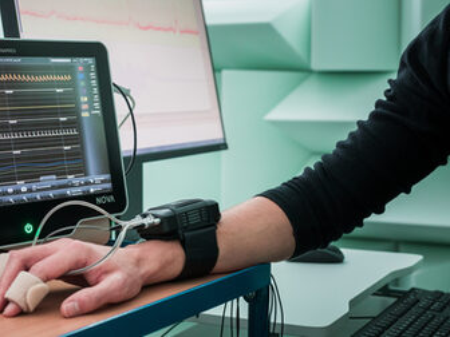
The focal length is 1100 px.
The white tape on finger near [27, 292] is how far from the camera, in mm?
1136
